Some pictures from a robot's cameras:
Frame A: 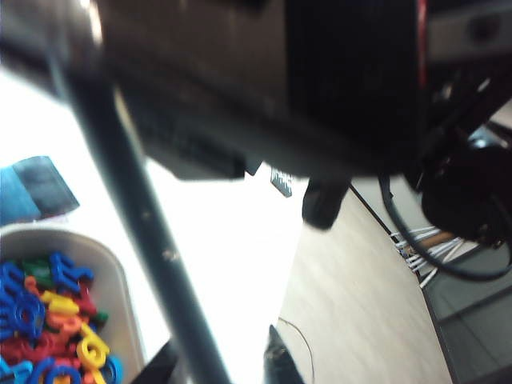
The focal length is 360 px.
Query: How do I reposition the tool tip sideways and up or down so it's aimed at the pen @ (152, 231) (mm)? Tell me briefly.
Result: Move 10 millimeters left and 42 millimeters up.
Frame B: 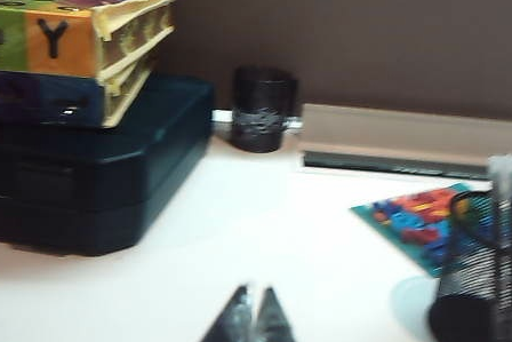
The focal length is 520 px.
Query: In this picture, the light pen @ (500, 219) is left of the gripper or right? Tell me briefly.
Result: Right for the light pen @ (500, 219).
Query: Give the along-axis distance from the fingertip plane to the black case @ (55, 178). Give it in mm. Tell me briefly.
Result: 264 millimeters from the fingertips.
